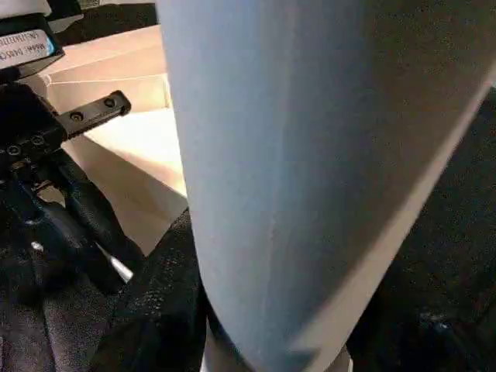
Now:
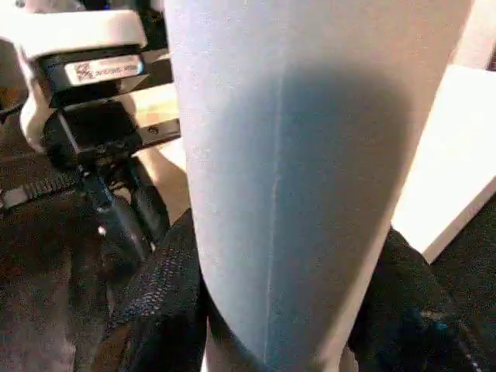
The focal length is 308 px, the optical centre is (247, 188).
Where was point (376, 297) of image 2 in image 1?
on the gripper
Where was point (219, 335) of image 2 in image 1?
on the gripper
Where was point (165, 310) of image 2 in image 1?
on the gripper
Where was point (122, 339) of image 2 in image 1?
on the gripper
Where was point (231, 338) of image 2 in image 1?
on the gripper
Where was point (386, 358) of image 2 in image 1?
on the gripper
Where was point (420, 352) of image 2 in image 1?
on the gripper
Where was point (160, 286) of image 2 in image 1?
on the gripper
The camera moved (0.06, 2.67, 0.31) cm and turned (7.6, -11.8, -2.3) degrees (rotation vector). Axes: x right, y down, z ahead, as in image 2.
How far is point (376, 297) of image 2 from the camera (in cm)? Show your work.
Match in image 1: it moves with the camera, so can't triangulate
Estimated depth ~ 7.4 cm
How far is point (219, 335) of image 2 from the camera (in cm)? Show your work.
Match in image 1: it moves with the camera, so can't triangulate
Estimated depth ~ 7.5 cm
